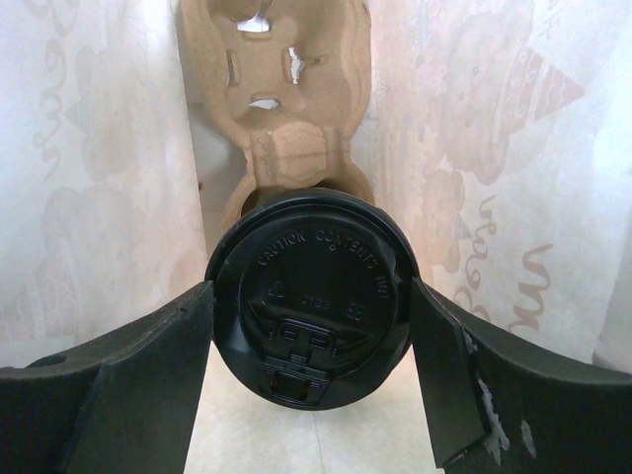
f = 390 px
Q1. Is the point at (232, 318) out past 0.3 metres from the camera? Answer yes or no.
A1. No.

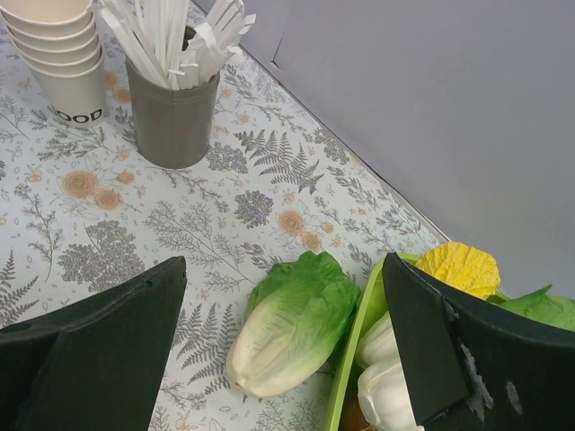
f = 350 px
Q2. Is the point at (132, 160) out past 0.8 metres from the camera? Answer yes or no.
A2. No.

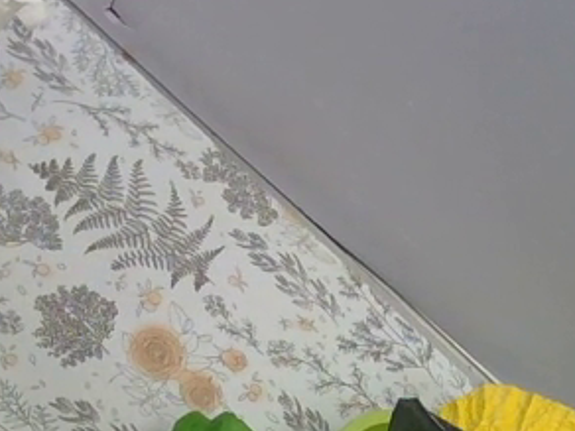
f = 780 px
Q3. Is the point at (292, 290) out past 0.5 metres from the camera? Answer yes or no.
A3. Yes.

